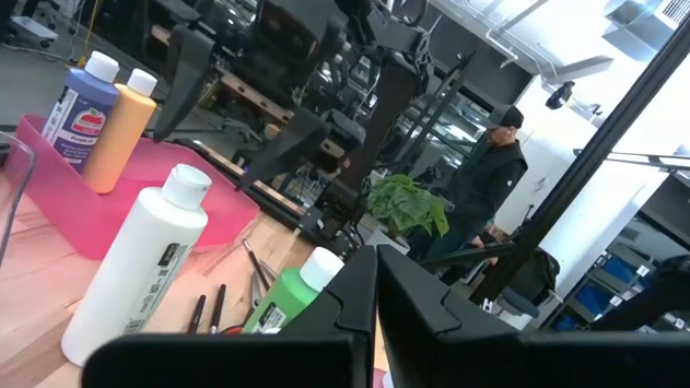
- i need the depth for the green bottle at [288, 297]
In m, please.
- 0.248 meters
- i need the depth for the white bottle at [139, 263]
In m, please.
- 0.238 meters
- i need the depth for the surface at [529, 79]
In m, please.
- 4.453 meters
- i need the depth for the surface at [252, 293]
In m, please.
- 0.467 meters
